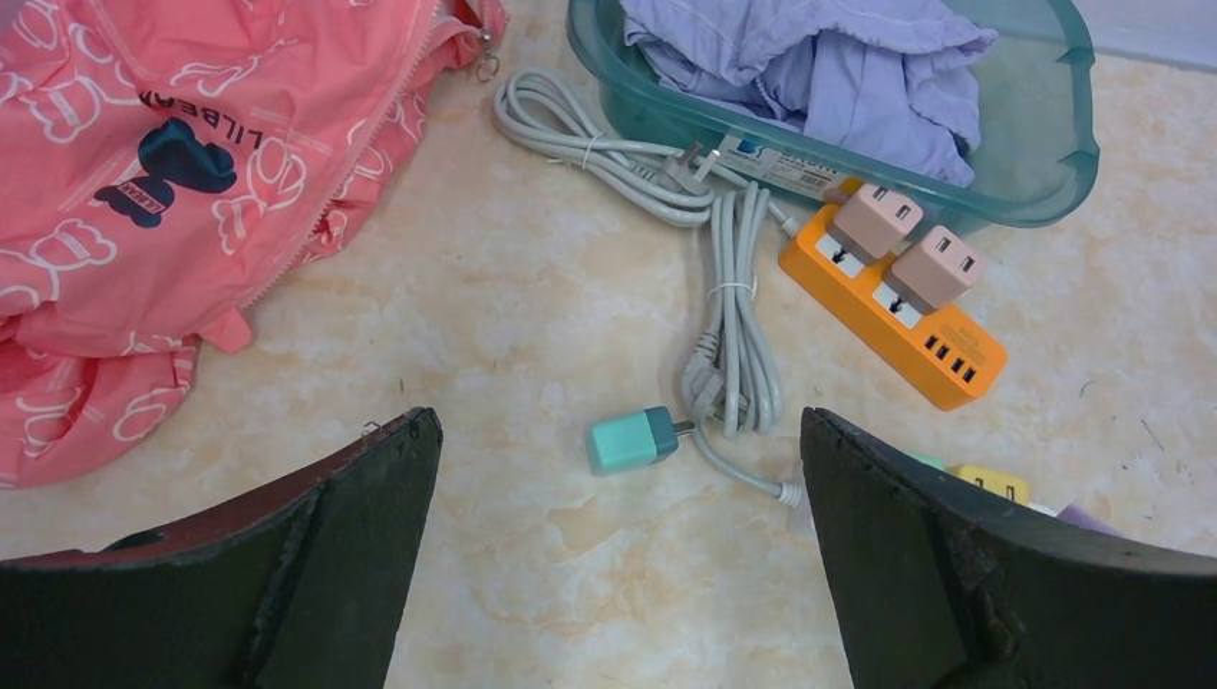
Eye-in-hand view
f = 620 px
How about the plug at (632, 441), does it exceed 5.7 centimetres across?
No.
camera to the plug at (632, 441) distance pls
A rough figure will do. Say it as you would aloud.
Thirty-four centimetres.
What's the end-to-end length of the plug at (632, 441)? A rough figure will do. Say it as you would aloud.
Six centimetres.
